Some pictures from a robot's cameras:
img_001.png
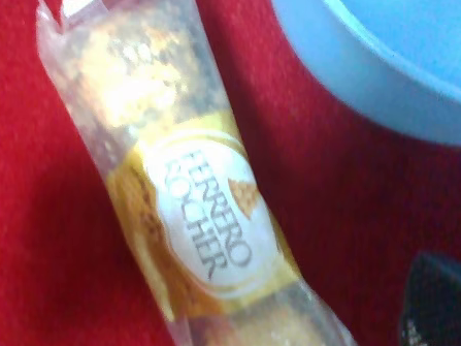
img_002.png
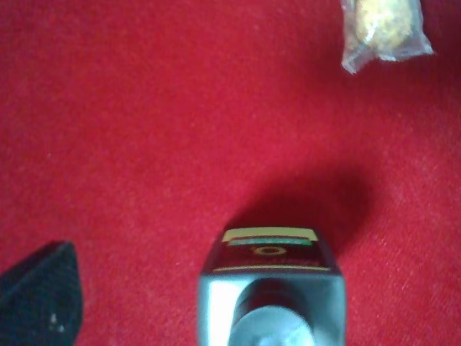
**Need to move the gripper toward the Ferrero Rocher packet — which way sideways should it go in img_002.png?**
right

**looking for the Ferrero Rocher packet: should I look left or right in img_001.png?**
left

